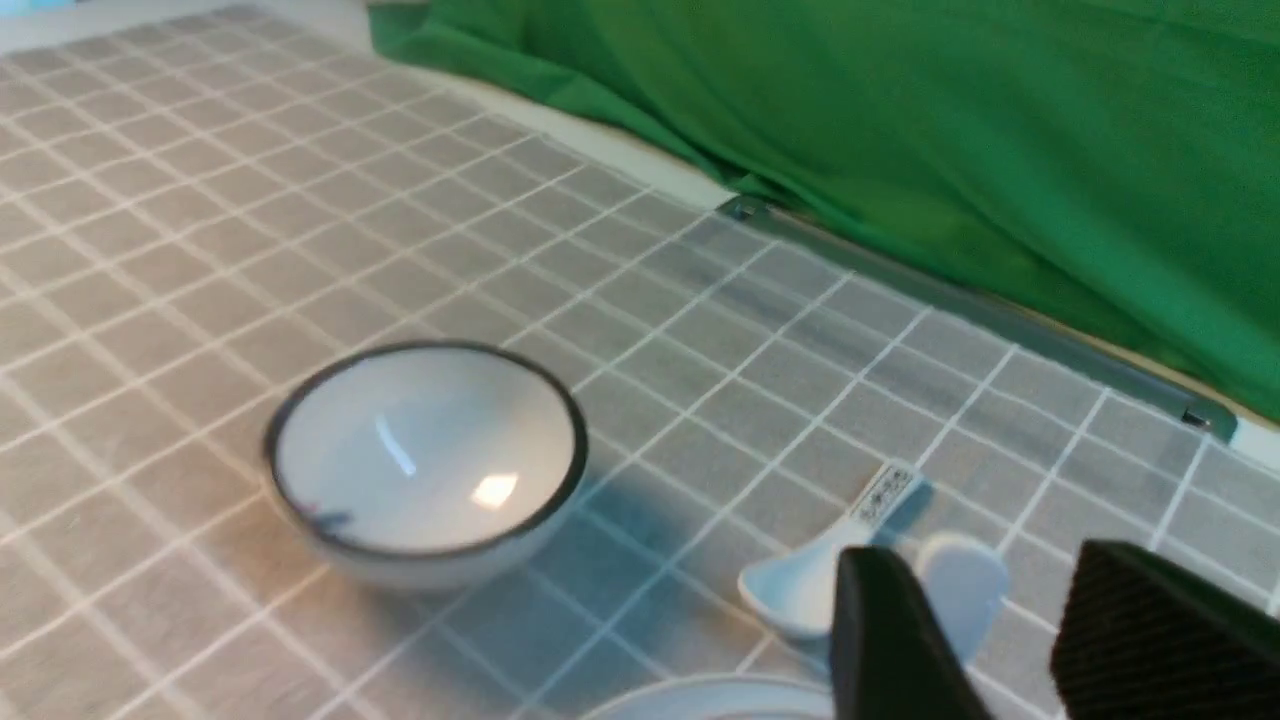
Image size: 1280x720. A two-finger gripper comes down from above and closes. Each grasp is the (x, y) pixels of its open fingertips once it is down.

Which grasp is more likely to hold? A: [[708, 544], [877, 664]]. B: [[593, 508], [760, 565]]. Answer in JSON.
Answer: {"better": "A", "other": "finger_hits_object"}

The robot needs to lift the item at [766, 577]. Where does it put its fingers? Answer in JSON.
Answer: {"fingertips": [[787, 508], [907, 571]]}

